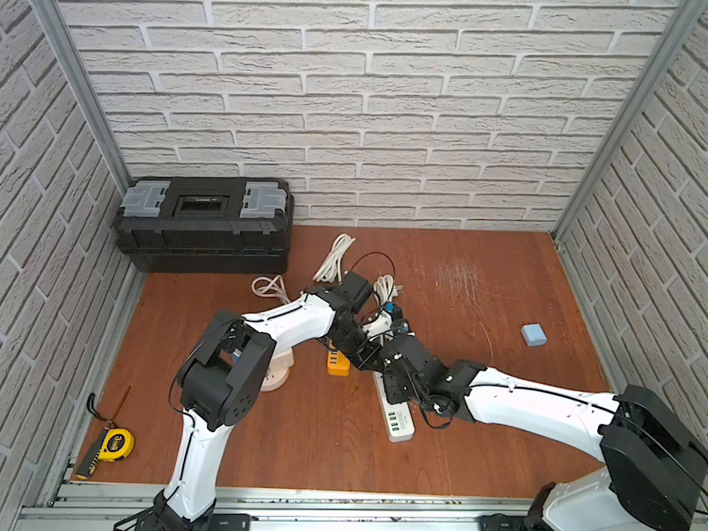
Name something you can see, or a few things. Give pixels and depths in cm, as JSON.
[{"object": "black plastic toolbox", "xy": [162, 224], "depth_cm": 100.5}, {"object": "yellow tape measure", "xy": [112, 444], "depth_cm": 83.5}]
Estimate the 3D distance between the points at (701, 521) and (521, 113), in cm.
88.1
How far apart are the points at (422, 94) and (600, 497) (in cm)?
81.2
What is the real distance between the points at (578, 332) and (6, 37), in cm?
128.7
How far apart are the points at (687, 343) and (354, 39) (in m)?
0.87
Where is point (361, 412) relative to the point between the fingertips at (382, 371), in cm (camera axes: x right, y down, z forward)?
-4.8, 8.1, -2.2
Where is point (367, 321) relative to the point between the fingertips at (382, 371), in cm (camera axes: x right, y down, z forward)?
-3.8, -11.5, -6.8
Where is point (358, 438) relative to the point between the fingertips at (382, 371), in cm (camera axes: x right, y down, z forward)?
-5.6, 12.4, -5.4
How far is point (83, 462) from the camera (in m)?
0.82
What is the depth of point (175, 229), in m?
1.01
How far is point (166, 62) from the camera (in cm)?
90.3
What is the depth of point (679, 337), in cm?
83.9
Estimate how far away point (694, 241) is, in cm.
80.4
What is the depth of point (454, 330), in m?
1.03
